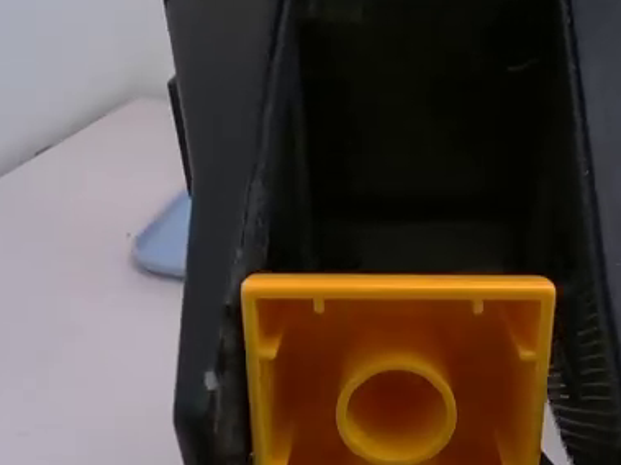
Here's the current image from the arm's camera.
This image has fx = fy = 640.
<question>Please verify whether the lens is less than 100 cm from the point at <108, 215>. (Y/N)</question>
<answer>Y</answer>
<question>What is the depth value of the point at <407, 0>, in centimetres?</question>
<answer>That's 10.8 cm.</answer>
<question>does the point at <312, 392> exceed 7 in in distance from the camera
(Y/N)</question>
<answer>N</answer>
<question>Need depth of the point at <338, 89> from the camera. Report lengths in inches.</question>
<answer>About 4.7 in from the camera.</answer>
